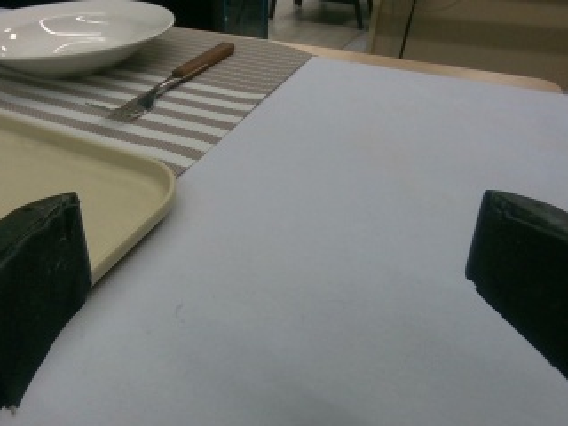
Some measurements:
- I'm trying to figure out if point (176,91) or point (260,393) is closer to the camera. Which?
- That would be point (260,393).
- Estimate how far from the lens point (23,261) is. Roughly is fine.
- About 61 millimetres.
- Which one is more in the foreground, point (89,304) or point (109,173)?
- Point (89,304) is nearer the lens.
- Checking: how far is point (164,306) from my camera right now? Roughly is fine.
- I'd estimate 162 millimetres.
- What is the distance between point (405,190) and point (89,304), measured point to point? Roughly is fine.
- Around 181 millimetres, point to point.
